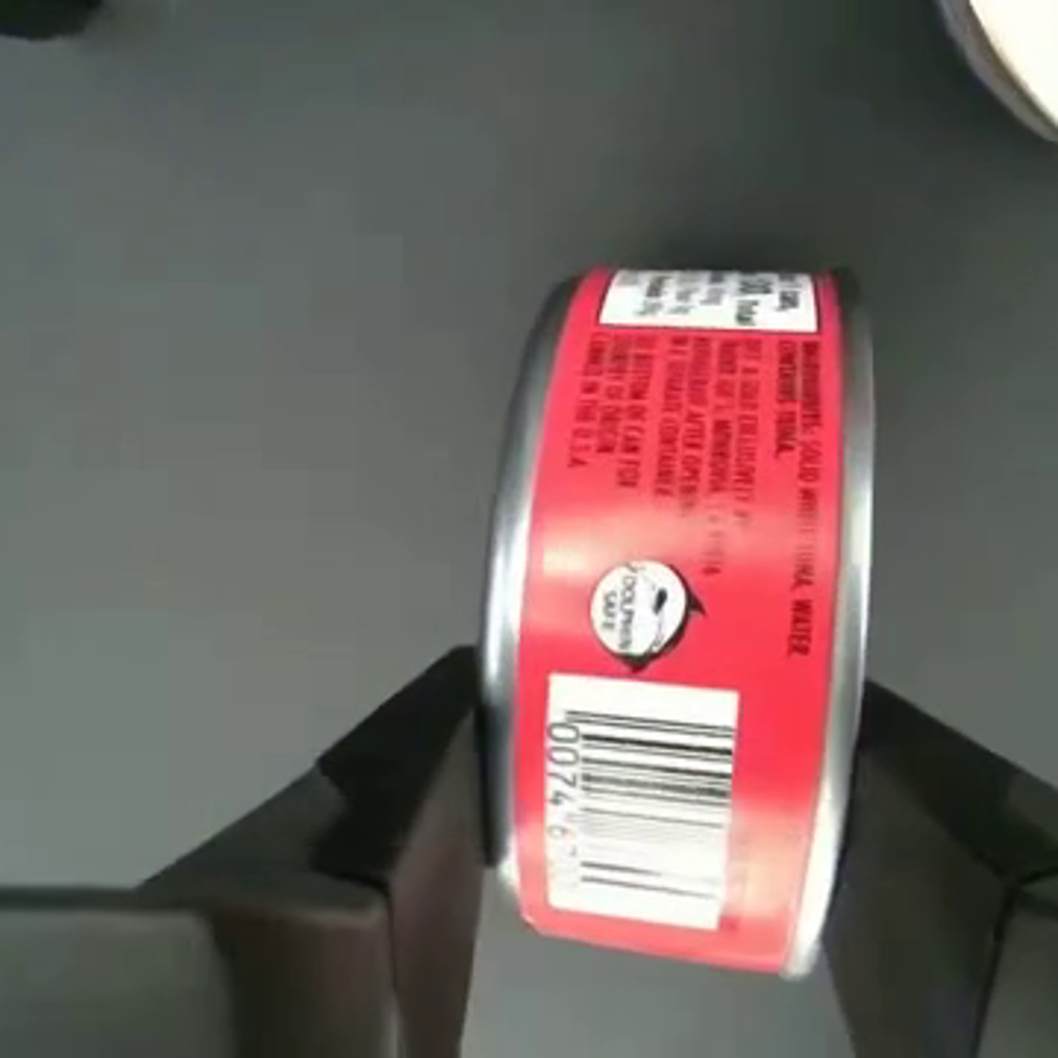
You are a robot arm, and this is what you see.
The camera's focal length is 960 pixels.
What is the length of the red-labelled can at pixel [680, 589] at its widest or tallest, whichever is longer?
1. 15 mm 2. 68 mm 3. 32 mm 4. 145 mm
2.
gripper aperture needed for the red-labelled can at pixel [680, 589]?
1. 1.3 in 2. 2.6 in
1.
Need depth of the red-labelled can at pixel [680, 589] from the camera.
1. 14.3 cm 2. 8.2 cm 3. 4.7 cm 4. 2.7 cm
2.
